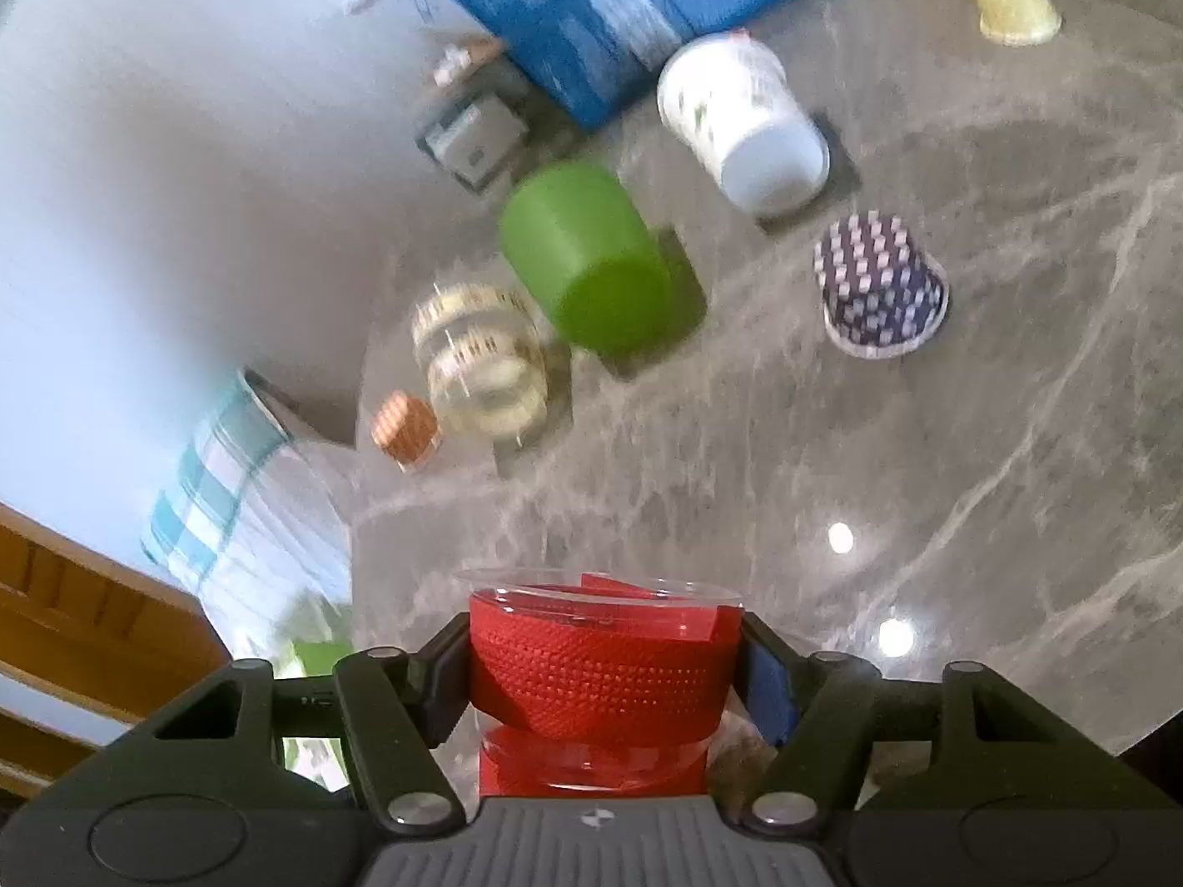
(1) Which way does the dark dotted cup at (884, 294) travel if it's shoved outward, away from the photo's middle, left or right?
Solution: Right.
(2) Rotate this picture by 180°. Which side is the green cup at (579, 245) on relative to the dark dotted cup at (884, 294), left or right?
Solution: Right.
